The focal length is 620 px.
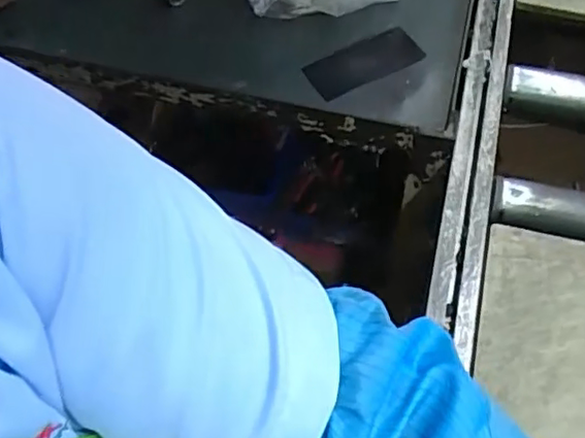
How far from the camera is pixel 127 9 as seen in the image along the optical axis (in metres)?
0.67

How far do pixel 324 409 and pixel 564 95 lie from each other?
49.9cm

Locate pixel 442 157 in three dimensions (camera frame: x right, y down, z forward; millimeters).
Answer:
(144, -60, 574)

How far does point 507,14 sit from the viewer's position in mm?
646

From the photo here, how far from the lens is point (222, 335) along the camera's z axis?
0.23m

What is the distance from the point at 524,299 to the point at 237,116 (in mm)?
618

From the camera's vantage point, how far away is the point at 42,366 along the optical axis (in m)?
0.19

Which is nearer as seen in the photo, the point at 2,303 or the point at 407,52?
the point at 2,303

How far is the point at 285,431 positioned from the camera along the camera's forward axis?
0.25 meters

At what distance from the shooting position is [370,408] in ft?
0.83

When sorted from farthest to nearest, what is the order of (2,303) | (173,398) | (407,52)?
1. (407,52)
2. (173,398)
3. (2,303)

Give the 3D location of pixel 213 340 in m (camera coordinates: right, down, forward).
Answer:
(-0.026, 0.040, 0.225)

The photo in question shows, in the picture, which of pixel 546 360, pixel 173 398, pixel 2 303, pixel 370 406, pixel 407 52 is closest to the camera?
pixel 2 303

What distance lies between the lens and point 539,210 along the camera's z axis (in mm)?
551

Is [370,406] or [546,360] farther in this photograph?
[546,360]

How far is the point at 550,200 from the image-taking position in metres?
0.55

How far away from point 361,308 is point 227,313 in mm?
76

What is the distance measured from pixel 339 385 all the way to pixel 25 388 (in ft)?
0.38

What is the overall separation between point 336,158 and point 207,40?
359mm

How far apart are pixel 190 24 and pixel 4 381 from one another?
1.782 ft

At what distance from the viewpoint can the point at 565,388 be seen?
0.46 meters

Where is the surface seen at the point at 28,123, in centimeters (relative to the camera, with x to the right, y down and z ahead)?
(-8.2, -3.1, 19.8)

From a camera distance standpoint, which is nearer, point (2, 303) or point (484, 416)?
point (2, 303)
